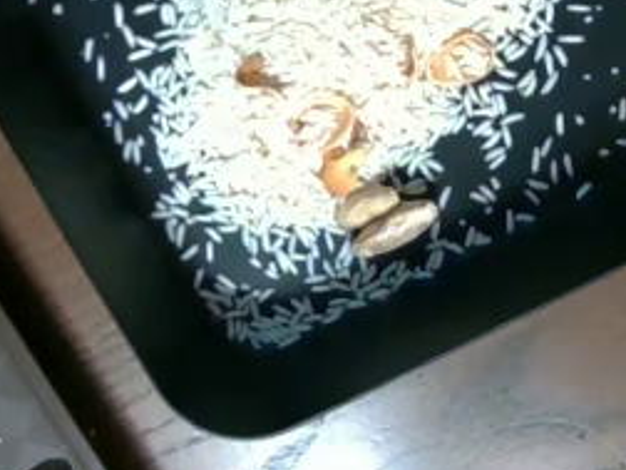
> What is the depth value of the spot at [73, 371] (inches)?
10.2in
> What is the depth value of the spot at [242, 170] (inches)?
9.2in
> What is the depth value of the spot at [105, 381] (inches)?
10.2in
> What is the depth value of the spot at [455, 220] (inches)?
9.3in
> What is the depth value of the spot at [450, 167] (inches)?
9.2in
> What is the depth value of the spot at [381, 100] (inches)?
8.9in
